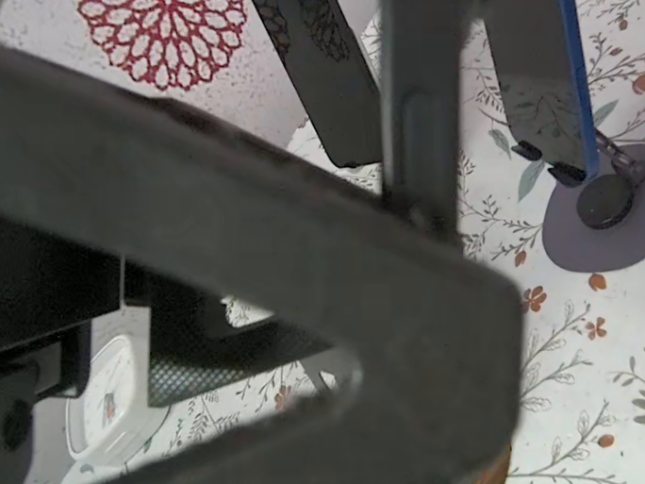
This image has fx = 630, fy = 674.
Query: Looking at this photo, what's the depth of pixel [537, 289] in cm?
Result: 36.1 centimeters
Query: what is distance of pixel [570, 316] to the camera
(Unit: cm)
Result: 33.3 centimeters
Query: What's the distance to pixel [575, 475] from the camera position in cm?
Result: 28.8 centimeters
Query: I need to know which is nearer the camera, pixel [505, 160] or pixel [631, 303].
Result: Pixel [631, 303]
Query: quick q: pixel [640, 91] under 87 centimeters from the cam?
Result: Yep
